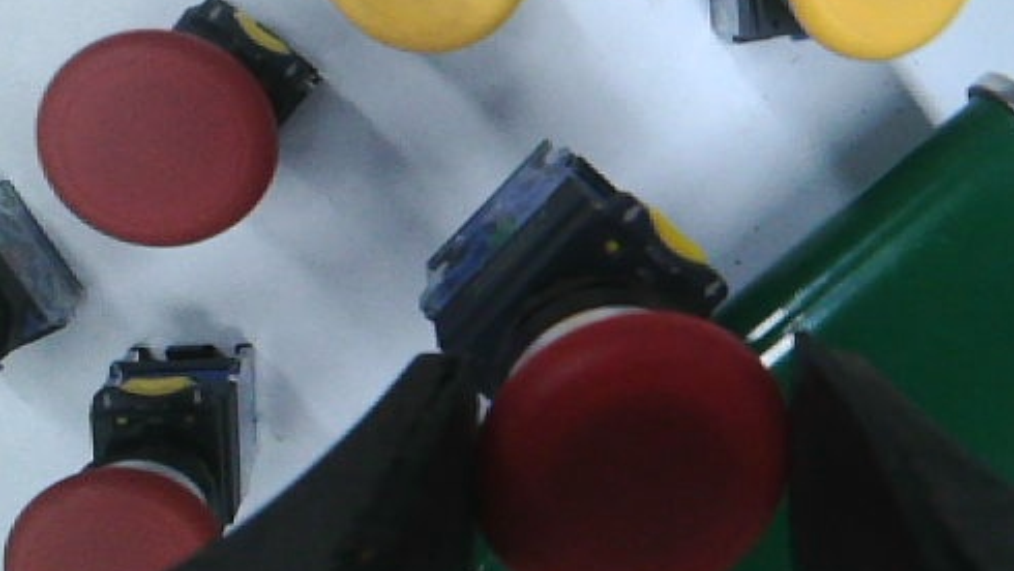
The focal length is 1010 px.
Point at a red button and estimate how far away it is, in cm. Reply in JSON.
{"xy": [156, 125], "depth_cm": 17.5}
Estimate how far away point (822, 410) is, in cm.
11.5
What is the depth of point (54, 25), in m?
0.236
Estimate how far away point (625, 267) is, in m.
0.160
